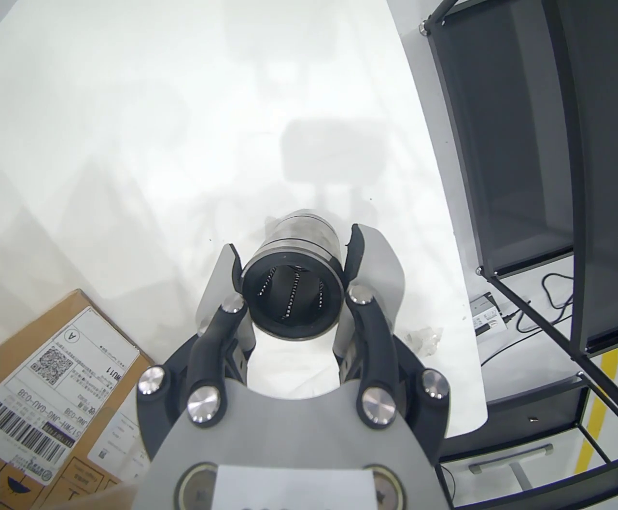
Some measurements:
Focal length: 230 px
- Euclidean distance the spot at pixel (489, 178) to the spot at pixel (215, 43) (centimetres): 87.1
- the spot at pixel (489, 178) depth beyond the spot at pixel (386, 92) (centimetres): 55.9
- depth order the spot at pixel (431, 37) vs the spot at pixel (218, 81) - farther: spot at pixel (431, 37)
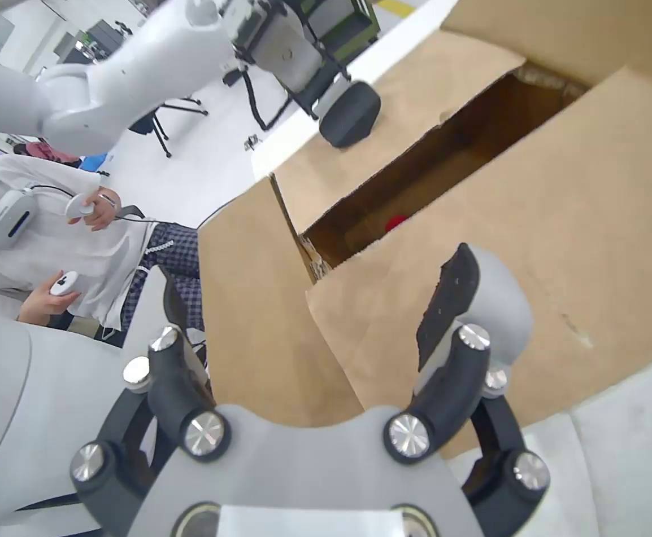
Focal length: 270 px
- Euclidean distance the spot at pixel (168, 532) to the spot at pixel (239, 397) (centimetres): 19.0
- the spot at pixel (111, 208) depth beyond the spot at pixel (244, 424) (centimetres): 66.3
- depth order the spot at pixel (239, 397) vs the spot at pixel (58, 220) - farther: spot at pixel (58, 220)
